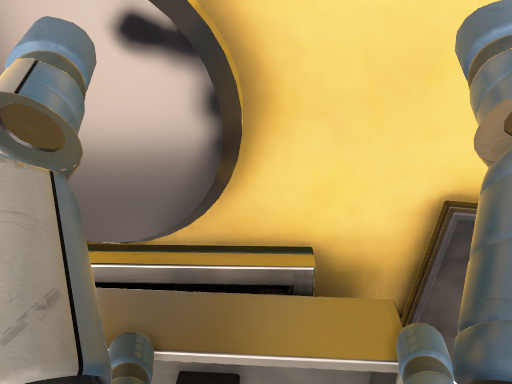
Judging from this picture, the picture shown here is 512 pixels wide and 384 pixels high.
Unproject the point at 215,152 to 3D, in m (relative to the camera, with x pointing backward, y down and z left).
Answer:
(-0.182, -0.018, 0.019)

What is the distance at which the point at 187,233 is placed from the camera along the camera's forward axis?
249mm

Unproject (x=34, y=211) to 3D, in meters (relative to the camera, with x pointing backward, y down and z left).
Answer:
(-0.062, 0.003, 0.035)

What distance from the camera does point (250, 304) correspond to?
22.3 cm

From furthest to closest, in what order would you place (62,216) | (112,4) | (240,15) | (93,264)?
(93,264), (240,15), (112,4), (62,216)

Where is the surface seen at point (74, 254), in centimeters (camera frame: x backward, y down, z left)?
(-6.3, 1.0, 2.9)

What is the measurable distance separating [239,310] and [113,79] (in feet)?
0.443

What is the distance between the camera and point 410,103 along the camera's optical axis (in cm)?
20.2

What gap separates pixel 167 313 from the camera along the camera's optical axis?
217 mm

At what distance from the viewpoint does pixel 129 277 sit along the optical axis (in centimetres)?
24.0

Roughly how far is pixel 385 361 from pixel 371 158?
0.342 feet

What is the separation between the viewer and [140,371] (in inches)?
6.47

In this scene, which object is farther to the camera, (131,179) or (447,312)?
(447,312)

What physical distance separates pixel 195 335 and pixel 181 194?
0.074 metres

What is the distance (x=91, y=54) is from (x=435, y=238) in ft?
0.657

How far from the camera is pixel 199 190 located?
192mm

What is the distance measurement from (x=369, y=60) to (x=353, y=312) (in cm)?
13.3

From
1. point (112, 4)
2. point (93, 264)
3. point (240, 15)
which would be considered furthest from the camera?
point (93, 264)

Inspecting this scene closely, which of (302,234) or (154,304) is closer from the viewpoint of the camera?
(154,304)

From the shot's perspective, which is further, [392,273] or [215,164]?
[392,273]

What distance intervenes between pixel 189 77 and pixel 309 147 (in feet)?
0.264

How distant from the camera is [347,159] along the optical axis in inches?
8.62

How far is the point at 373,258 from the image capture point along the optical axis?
253 mm
